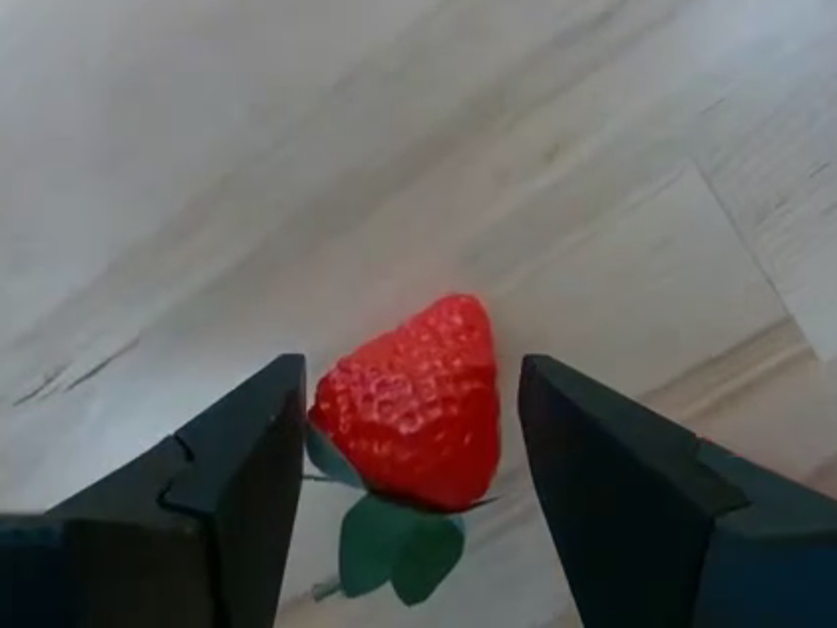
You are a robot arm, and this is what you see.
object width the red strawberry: 2.6 cm
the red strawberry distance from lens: 9.6 cm
